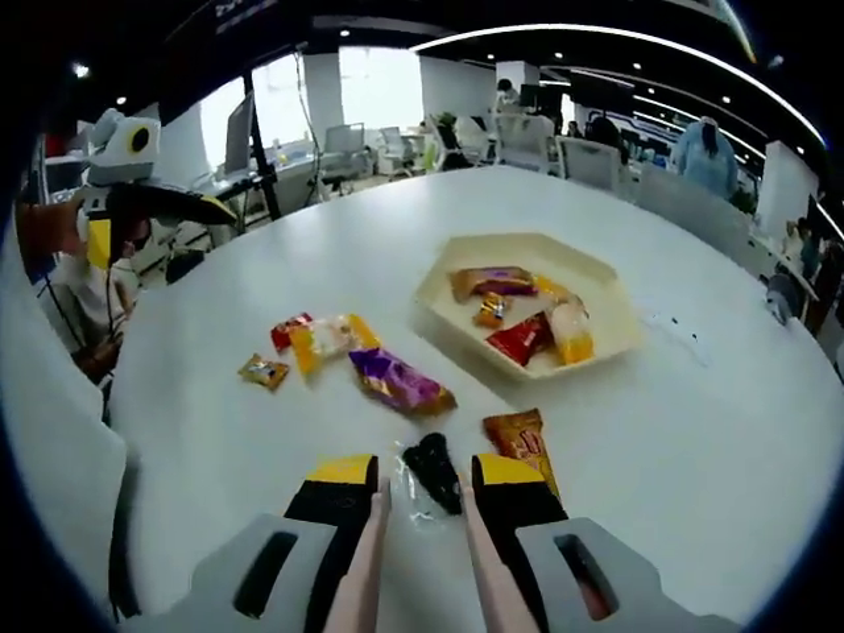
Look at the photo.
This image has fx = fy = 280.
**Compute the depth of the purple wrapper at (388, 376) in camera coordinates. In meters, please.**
0.175 m

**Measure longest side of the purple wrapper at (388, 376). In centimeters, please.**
7.0 cm

